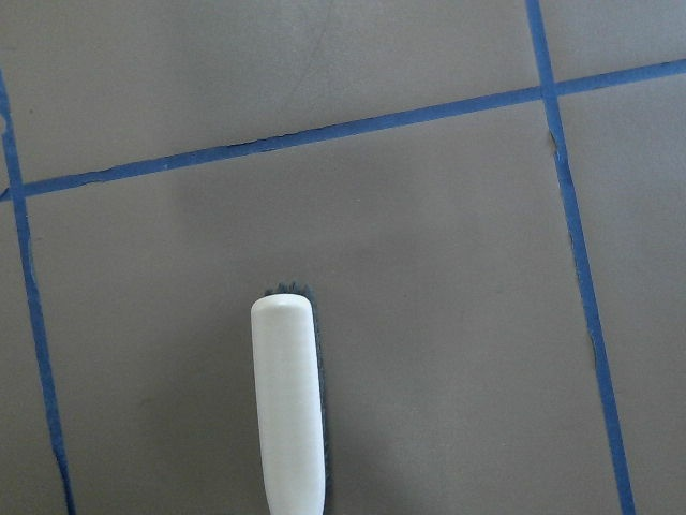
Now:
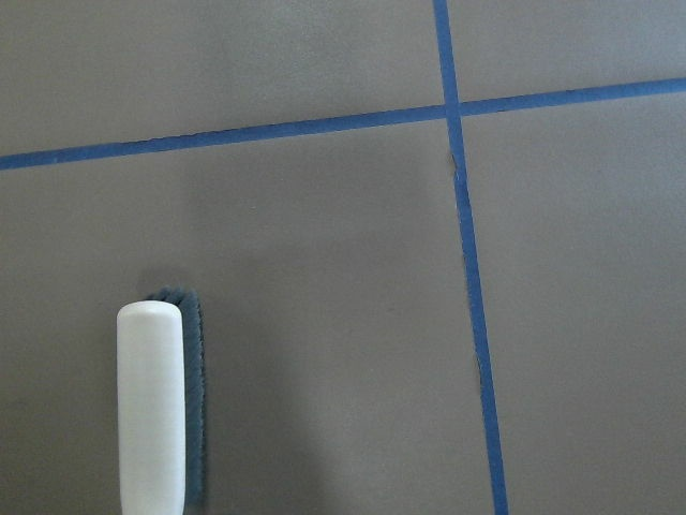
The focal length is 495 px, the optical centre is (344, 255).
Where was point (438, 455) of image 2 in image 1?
[557, 432]
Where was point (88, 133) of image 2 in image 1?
[195, 139]
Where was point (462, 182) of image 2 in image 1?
[563, 161]
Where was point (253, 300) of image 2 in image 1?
[364, 290]
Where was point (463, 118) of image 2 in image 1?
[560, 98]
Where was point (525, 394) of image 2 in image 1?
[640, 367]
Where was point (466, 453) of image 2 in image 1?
[585, 428]
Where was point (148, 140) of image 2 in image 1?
[253, 141]
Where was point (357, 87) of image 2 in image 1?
[452, 75]
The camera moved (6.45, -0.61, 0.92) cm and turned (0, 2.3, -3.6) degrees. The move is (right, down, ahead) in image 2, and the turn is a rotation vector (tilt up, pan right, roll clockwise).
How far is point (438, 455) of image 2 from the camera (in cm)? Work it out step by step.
Match in image 1: (557, 432)
Lens distortion: small
With the camera's turn undone = (557, 432) rotated by (0, -2.3, 3.6) degrees = (523, 441)
Parallax in x = 523 - 438 = 85 px
Pixels from centre = 523 - 344 = 179 px
Depth = (focal length * move right - pixels from centre * move ahead) / parallax = (495 * 6.45 - 179 * 0.92) / 85 = (3192.75 - 164.68) / 85 = 3028.07 / 85 = 35.6 cm
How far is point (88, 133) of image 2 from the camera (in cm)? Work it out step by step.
Match in image 1: (195, 139)
Lens distortion: small
With the camera's turn undone = (195, 139) rotated by (0, -2.3, 3.6) degrees = (181, 128)
Parallax in x = 181 - 88 = 93 px
Pixels from centre = 181 - 344 = -163 px
Depth = (focal length * move right - pixels from centre * move ahead) / parallax = (495 * 6.45 - (-163) * 0.92) / 93 = (3192.75 - (-149.96)) / 93 = 3342.71 / 93 = 35.9 cm
